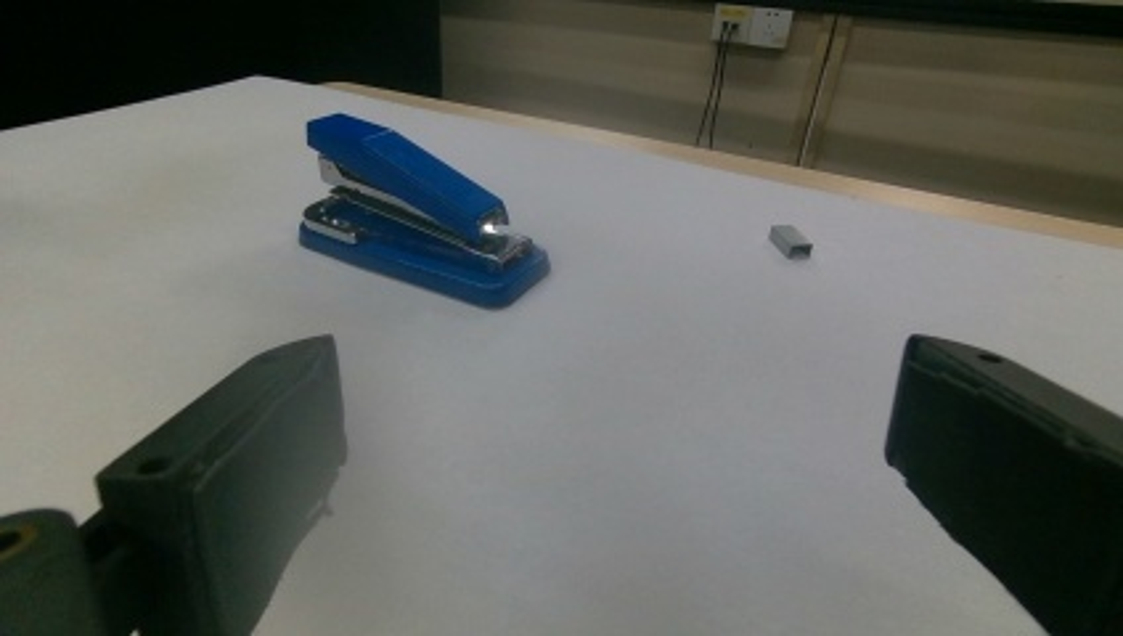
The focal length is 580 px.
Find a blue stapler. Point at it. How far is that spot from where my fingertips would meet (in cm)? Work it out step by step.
Where the fingertips would meet: pixel (606, 350), depth ≈ 11.2 cm
Blue stapler: pixel (406, 218), depth ≈ 28.0 cm
Forward = object depth − fingertip depth = 28.0 − 11.2 = 16.8 cm
Right of the fingertips ≈ -8.4 cm
Down from the fingertips ≈ -5.4 cm
Distance = √(forward² + right² + down²) = √(16.8² + (-8.4)² + (-5.4)²) = 19.5 cm
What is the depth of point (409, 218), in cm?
28.0
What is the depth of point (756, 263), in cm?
29.8
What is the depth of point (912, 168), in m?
1.326
